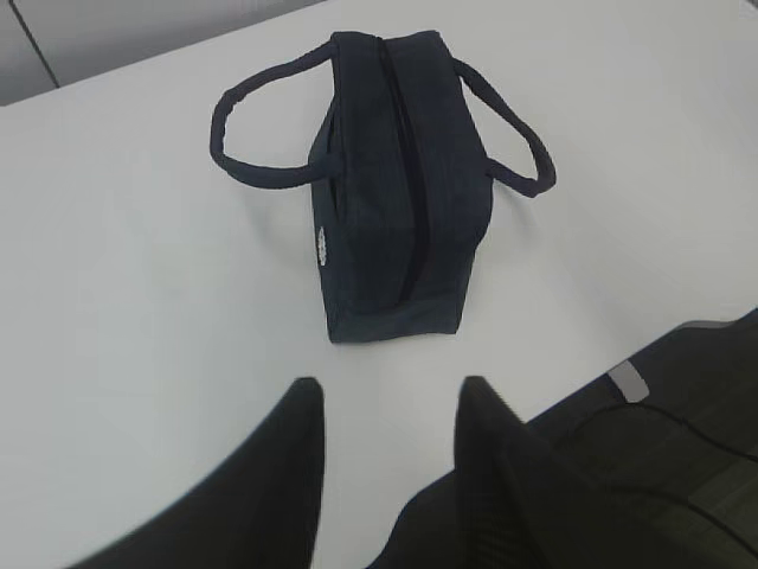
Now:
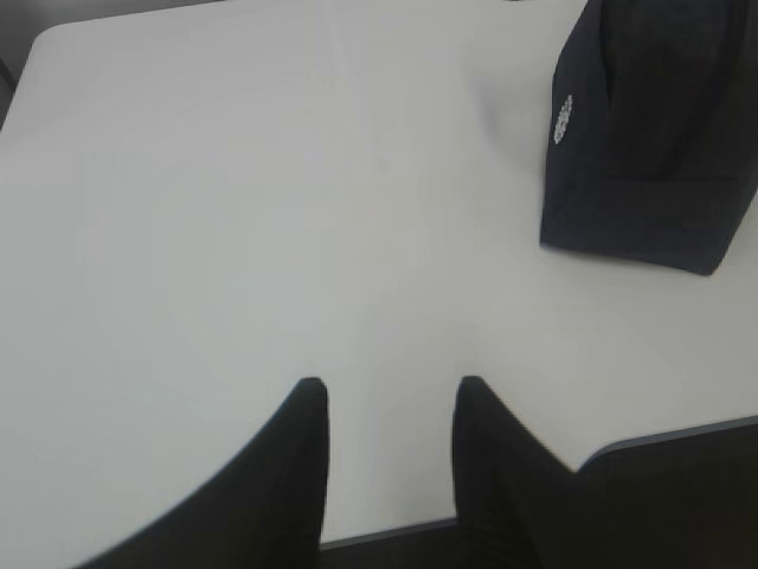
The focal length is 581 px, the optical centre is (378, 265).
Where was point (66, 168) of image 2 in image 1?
out of view
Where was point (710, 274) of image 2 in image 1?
[455, 332]
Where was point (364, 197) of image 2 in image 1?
[173, 335]
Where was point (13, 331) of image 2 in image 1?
out of view
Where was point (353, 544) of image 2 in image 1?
out of view
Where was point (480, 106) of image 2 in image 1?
[253, 210]
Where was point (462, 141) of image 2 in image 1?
[246, 252]
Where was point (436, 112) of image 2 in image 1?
[215, 225]
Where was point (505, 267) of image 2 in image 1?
[310, 369]
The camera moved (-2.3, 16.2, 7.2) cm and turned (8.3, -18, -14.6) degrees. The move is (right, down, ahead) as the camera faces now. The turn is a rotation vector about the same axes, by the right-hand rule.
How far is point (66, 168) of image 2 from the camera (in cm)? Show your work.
Same point in image 1: out of view, so can't triangulate
Depth by eye ≈ 48.1 cm
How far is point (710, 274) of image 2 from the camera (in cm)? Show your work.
Same point in image 1: (455, 332)
Lens distortion: small
Corrected for the turn = (455, 332) rotated by (-8.3, 18, 14.6) degrees = (625, 475)
Shift in y = 475 − 274 = 201 px
Pixels from centre = 475 − 265 = 210 px
Depth = (focal length × move down − pixels from centre × move ahead) / shift = (581 × 16.2 − 210 × 7.2) / 201 = (9412.2 − 1512) / 201 = 7900.2 / 201 = 39.3 cm
